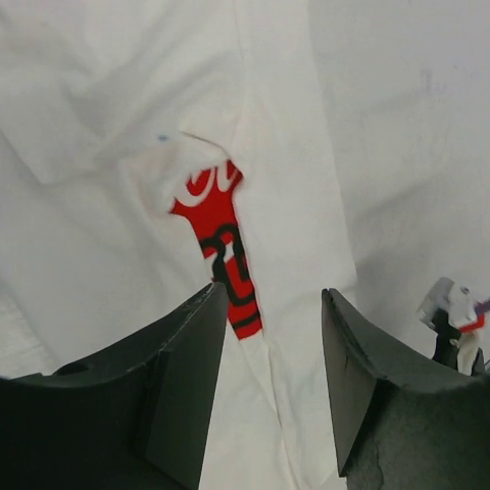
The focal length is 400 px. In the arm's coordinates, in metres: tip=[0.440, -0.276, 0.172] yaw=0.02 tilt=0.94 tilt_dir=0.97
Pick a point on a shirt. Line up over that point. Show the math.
Shirt: at (298, 153)
Going straight down, the gripper lands at: (139, 244)
Gap right in the image ≈ 0.135 m
Gap up in the image ≈ 0.065 m
Image right, in the arm's axes = (cos(yaw), sin(yaw)) = (cos(0.02), sin(0.02)) = (1.000, 0.020)
Image up, in the arm's axes = (-sin(yaw), cos(yaw)) = (-0.020, 1.000)
Move = gap right × image right + gap up × image up = 0.135 × (1.000, 0.020) + 0.065 × (-0.020, 1.000) = (0.134, 0.068) m
New position = tip + move = (0.440, -0.276) + (0.134, 0.068) = (0.574, -0.208) m
Distance to move = √(0.134² + 0.068²) = 0.150 m
Already lined up (within 0.02 m)? 0.150 ≥ 0.02, so no
